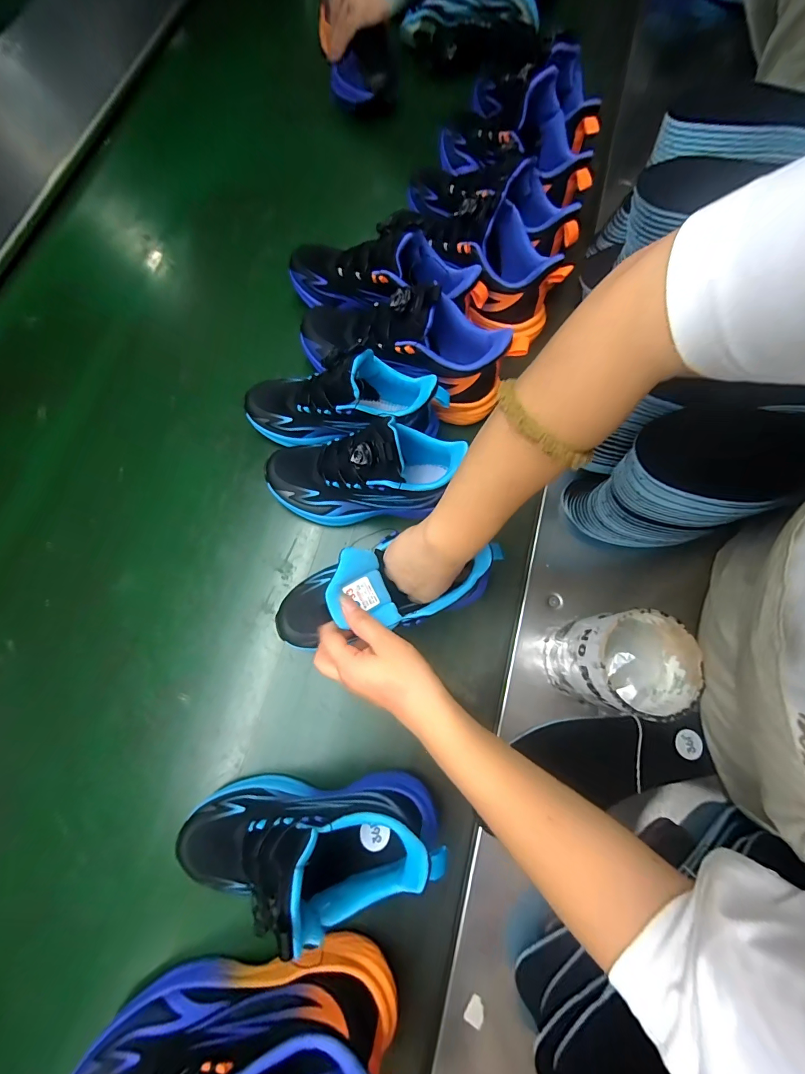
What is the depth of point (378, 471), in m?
0.371
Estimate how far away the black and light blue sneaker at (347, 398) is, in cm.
43.3
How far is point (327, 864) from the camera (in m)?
0.284
